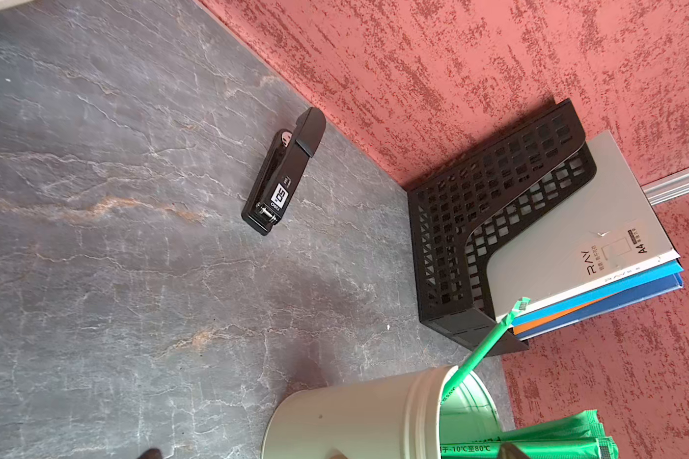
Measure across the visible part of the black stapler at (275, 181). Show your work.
True size ~ 14.8 cm
Edges: (252, 226), (314, 107)
Apparent size = sqrt((314 - 252)**2 + (226 - 107)**2) = 134 px
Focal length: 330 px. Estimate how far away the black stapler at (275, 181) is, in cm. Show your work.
Depth = focal length * true size / apparent size = 330 * 14.8 / 134 = 36.4 cm
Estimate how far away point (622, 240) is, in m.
0.427
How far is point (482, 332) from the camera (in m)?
0.555
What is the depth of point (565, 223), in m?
0.500
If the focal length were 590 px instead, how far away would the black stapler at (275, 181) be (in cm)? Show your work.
Depth = focal length * true size / apparent size = 590 * 14.8 / 134 = 65.2 cm
